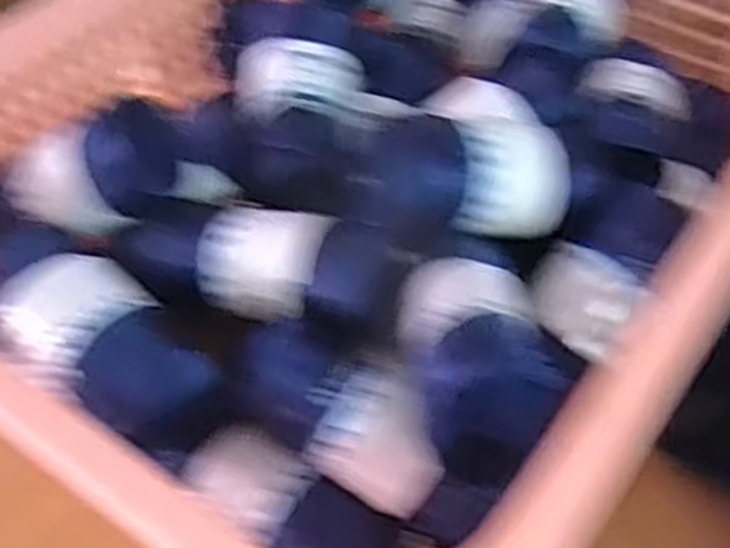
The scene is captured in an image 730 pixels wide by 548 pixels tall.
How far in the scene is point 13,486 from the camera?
0.324 metres

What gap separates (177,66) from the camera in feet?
1.409

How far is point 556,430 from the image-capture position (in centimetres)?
23.8

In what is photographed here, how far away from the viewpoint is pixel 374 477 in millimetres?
276

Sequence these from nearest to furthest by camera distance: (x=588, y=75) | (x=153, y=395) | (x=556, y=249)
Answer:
(x=153, y=395) → (x=556, y=249) → (x=588, y=75)

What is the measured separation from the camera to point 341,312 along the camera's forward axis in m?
0.307

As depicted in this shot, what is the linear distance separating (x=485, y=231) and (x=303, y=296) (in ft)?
0.230

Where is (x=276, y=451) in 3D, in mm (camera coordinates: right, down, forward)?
(-31, 62, 307)

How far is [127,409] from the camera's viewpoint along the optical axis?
282 millimetres

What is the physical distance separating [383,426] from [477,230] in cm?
8.5

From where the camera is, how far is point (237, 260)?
12.25 inches

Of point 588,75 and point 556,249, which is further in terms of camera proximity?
point 588,75

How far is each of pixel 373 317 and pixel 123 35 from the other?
0.640ft

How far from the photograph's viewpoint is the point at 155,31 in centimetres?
41.9

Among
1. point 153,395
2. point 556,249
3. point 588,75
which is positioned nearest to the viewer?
point 153,395

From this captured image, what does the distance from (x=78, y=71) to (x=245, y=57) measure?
2.95 inches

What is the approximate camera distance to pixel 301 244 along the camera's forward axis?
0.309 metres

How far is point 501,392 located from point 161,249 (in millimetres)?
161

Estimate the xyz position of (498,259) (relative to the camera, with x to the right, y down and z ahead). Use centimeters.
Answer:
(4.9, -0.5, 32.4)

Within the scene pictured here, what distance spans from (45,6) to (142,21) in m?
0.045

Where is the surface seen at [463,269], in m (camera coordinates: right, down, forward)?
(0.034, -0.001, 0.301)

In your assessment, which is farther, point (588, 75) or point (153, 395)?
point (588, 75)

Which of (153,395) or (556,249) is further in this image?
(556,249)
